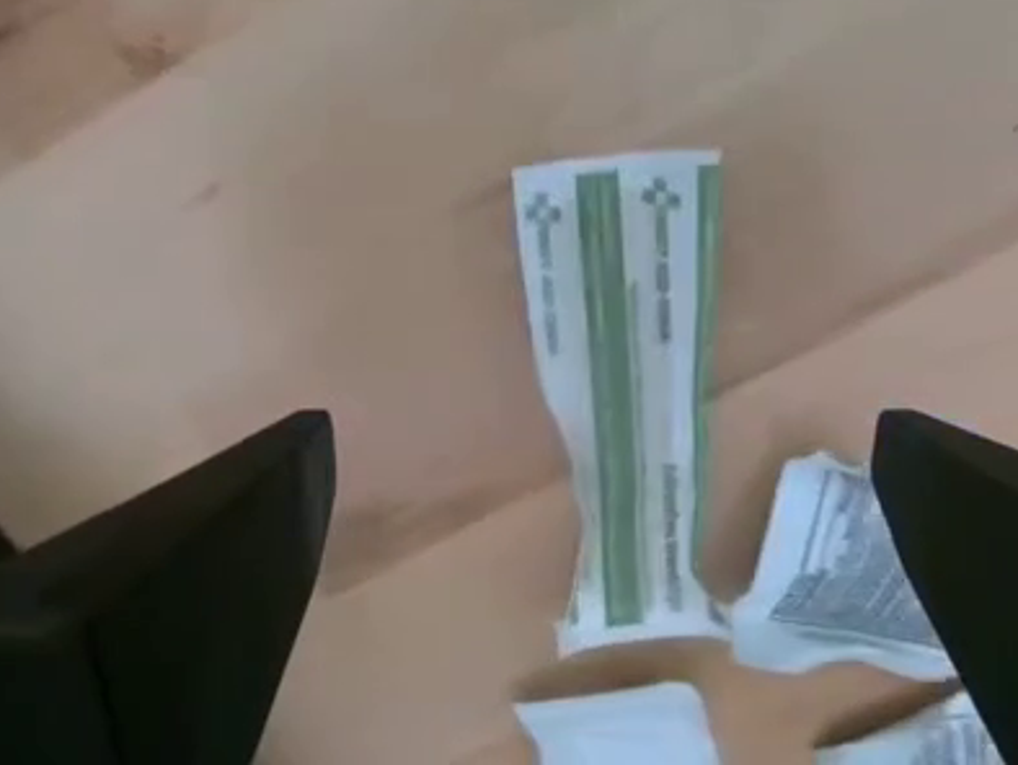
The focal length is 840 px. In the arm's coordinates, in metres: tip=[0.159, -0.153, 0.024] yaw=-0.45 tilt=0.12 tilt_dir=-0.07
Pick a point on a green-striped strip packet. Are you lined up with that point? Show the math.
Green-striped strip packet: at (629, 383)
Spot straight below the gripper: (575, 354)
Error right in the picture: about 0.010 m
Error up in the picture: about -0.006 m
Picture right, in the arm's axes = (cos(yaw), sin(yaw)) = (cos(-0.45), sin(-0.45)) = (0.900, -0.435)
Picture up, in the arm's axes = (-sin(yaw), cos(yaw)) = (0.435, 0.900)
Move = error right * picture right + error up * picture up = 0.010 * (0.900, -0.435) + (-0.006) * (0.435, 0.900) = (0.006, -0.010) m
Goal = tip + move = (0.159, -0.153) + (0.006, -0.010) = (0.165, -0.163) m
Distance to move = sqrt(0.006^2 + (-0.010)^2) = 0.012 m
Lined up (within 0.02 m)? 0.012 < 0.02, so yes
